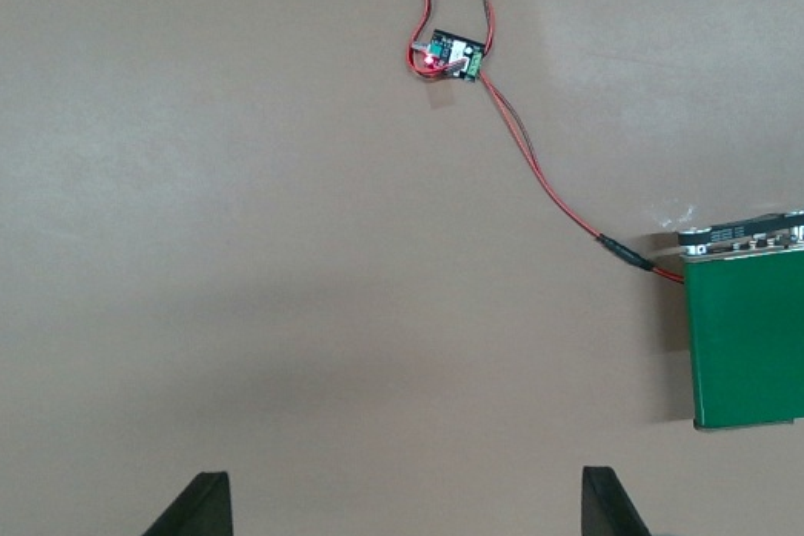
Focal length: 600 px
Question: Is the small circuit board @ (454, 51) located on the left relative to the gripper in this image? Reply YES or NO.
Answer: NO.

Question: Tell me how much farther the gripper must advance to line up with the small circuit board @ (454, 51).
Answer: Roughly 15.4in.

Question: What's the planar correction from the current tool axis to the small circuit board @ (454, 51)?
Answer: Right 0.6in, up 8.5in.

